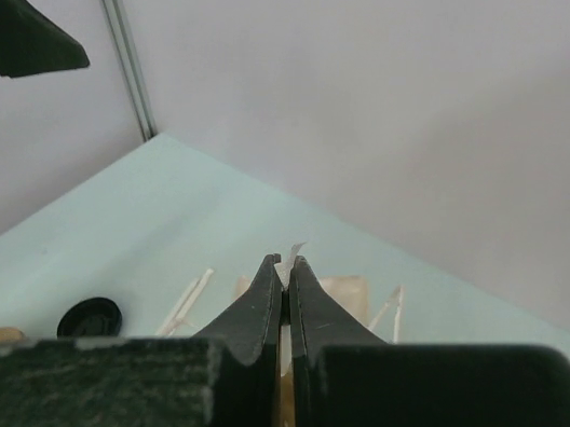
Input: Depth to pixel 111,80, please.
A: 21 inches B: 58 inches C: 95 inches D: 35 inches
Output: D
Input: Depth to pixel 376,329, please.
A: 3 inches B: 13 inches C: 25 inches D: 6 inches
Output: C
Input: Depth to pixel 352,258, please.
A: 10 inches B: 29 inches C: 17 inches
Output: B
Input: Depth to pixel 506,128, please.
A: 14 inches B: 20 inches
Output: B
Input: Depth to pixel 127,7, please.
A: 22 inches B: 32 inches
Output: B
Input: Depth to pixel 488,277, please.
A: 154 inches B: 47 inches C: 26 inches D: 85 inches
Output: C
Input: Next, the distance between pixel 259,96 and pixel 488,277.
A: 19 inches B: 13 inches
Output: A
